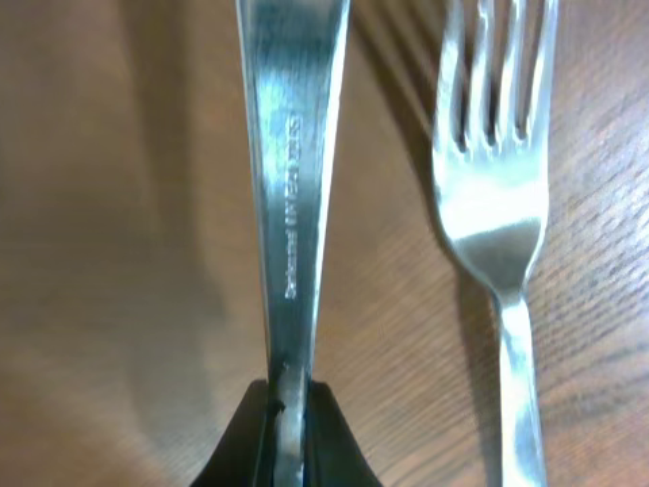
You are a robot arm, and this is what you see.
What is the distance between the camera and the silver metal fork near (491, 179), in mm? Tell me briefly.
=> 107 mm or so.
